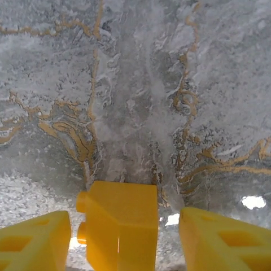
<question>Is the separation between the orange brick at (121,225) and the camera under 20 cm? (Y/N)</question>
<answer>Y.</answer>
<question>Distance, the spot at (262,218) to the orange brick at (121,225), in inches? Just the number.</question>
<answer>2.7</answer>
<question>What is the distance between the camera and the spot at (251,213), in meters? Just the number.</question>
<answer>0.101</answer>
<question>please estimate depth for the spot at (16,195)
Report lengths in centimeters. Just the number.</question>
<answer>10.8</answer>
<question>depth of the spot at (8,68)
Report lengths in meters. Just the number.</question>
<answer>0.094</answer>
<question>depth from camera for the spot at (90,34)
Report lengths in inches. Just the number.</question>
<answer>3.5</answer>
